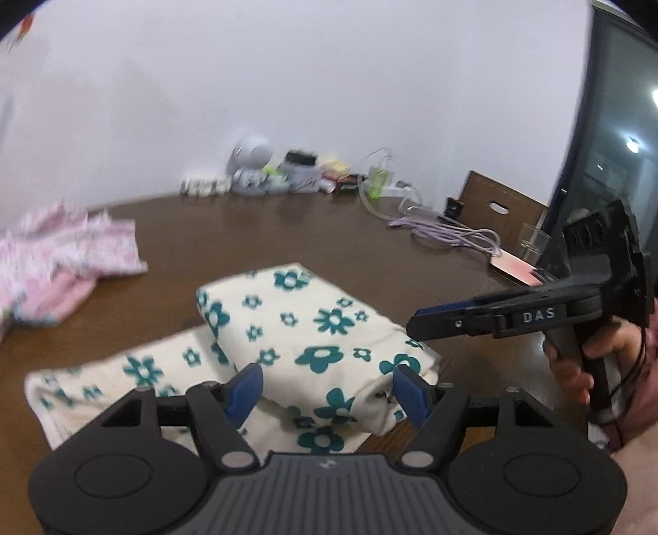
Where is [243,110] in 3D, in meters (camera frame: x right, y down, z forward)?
(-0.194, -0.426, 0.582)

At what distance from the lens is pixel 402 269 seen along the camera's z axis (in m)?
0.470

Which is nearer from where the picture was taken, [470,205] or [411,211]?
[411,211]

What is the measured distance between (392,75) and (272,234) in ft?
2.652

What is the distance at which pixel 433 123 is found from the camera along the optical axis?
115.8 cm

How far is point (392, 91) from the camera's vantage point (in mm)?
873

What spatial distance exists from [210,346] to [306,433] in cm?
10.8

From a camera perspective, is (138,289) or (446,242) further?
(446,242)

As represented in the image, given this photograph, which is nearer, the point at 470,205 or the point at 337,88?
the point at 337,88

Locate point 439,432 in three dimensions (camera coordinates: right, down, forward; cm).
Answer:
(2.9, 3.5, 7.1)

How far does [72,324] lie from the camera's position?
21.2 cm

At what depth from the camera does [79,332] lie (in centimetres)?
20.8

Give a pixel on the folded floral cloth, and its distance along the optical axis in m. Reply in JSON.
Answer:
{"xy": [312, 329], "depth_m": 0.210}

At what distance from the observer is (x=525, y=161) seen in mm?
1207

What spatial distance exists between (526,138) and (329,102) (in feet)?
3.653

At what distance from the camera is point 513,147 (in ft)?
3.959

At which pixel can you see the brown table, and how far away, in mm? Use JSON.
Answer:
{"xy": [287, 230], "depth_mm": 503}

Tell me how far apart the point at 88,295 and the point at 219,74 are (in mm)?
527

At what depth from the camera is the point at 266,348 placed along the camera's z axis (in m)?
0.188
